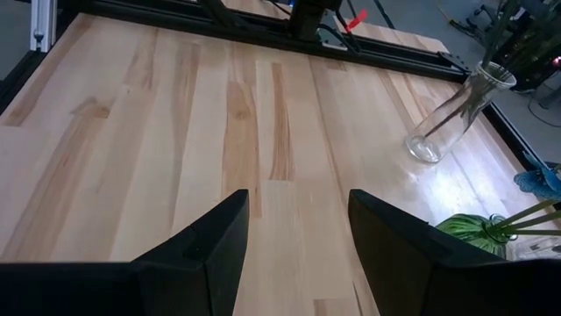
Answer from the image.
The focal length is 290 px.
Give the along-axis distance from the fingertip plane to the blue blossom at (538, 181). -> Approximately 6.2 cm
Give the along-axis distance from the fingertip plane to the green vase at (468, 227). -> Approximately 14.4 cm
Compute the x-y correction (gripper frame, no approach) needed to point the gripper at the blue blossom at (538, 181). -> Right 15.0 cm, down 2.1 cm
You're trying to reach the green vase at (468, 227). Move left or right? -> Right
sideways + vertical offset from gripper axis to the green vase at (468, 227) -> Right 17.9 cm, down 11.2 cm
